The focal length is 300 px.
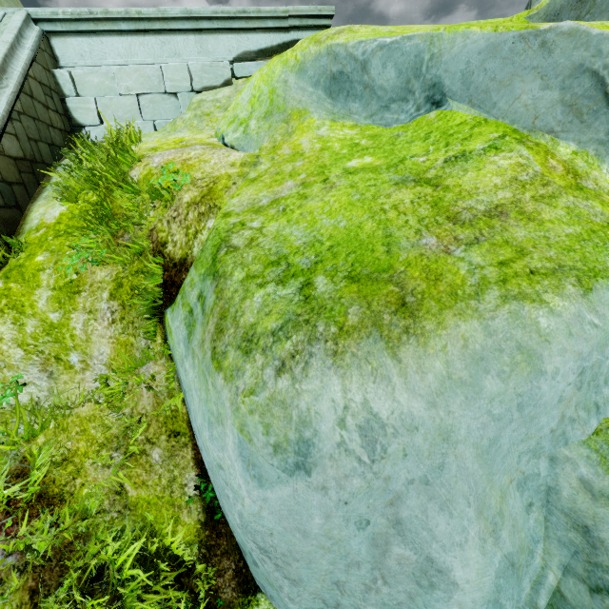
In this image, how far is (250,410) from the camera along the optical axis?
1.75 metres

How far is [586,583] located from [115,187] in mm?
4958

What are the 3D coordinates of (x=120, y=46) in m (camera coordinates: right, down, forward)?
(-3.34, -4.69, 5.53)

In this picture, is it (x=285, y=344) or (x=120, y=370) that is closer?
(x=285, y=344)

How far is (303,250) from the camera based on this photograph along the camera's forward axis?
224cm

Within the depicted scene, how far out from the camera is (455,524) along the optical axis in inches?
64.8

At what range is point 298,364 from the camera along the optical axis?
68.4 inches

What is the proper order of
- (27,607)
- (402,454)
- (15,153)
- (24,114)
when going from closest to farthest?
(402,454), (27,607), (15,153), (24,114)

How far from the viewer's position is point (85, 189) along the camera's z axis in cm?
345

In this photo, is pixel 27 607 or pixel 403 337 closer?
pixel 403 337

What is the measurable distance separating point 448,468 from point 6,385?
3488mm

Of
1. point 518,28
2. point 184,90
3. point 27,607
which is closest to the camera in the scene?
point 27,607

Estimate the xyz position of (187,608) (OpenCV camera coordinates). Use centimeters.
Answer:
(-89, 233, 234)

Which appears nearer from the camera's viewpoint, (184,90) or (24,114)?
(24,114)

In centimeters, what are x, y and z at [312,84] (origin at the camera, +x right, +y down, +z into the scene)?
(11, -287, 397)

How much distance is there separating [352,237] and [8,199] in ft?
13.6

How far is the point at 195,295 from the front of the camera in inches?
101

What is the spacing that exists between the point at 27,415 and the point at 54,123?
16.0 ft

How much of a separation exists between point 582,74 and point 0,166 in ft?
19.3

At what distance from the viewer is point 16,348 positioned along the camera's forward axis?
9.21 feet

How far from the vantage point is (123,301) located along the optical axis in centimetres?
317

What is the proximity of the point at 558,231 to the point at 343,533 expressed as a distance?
2.25 meters

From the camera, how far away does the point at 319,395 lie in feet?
5.47
